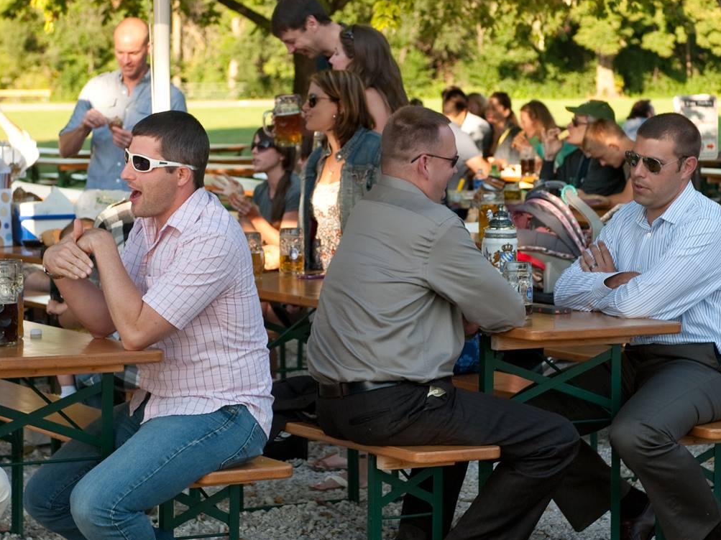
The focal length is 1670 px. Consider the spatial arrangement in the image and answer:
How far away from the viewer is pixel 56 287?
4831 mm

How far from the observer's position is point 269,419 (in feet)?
16.0

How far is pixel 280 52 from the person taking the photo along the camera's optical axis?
75.5m

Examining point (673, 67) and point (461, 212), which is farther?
point (673, 67)

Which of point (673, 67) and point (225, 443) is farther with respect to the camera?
point (673, 67)

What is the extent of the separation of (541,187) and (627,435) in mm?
1955

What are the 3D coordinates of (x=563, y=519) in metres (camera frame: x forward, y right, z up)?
(6.33, 0.76, -0.94)

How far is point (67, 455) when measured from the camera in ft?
16.0

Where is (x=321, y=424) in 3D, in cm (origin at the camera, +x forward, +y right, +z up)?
(520, -12, -48)

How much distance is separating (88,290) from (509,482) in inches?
55.1

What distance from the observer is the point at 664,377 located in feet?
18.0

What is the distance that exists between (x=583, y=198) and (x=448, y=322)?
18.6 ft

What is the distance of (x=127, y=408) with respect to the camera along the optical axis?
5.03 metres

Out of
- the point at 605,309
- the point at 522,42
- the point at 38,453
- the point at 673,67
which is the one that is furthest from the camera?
the point at 673,67

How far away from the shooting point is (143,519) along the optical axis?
4594 millimetres

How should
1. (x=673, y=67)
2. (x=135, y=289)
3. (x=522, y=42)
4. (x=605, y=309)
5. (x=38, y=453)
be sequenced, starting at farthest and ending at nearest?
(x=673, y=67) → (x=522, y=42) → (x=38, y=453) → (x=605, y=309) → (x=135, y=289)

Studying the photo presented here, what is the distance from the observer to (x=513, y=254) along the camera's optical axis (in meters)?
5.60

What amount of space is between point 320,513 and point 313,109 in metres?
1.58

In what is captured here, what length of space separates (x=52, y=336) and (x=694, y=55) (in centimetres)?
6827

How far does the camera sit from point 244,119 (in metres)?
55.3

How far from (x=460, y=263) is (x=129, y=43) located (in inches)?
132

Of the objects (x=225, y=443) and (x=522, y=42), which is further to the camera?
(x=522, y=42)

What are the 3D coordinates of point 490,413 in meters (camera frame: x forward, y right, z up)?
(5.06, 0.39, -0.44)
